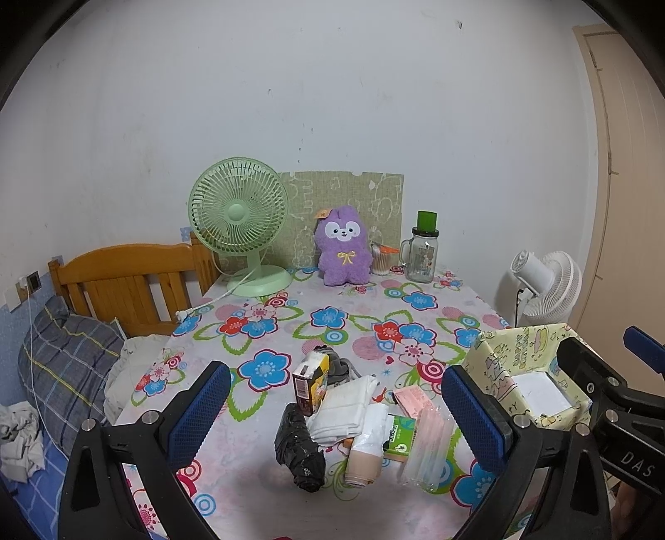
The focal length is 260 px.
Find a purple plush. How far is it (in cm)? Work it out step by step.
Position in the image: (343, 249)
Edge pixels: (319, 249), (368, 242)
Apparent span = √((368 − 319)² + (249 − 242)²) = 49 px
Physical span ≈ 13.2 cm
Distance = focal length × physical span ÷ apparent span = 260 × 13.2 ÷ 49 = 70.0 cm
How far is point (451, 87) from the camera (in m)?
0.56
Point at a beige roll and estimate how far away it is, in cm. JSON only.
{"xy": [366, 459], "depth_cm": 20.7}
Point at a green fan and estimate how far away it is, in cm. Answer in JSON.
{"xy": [241, 224], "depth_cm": 48.6}
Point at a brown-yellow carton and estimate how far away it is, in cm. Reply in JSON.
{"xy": [310, 380], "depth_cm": 26.8}
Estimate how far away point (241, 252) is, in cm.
54.3
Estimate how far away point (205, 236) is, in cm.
49.7
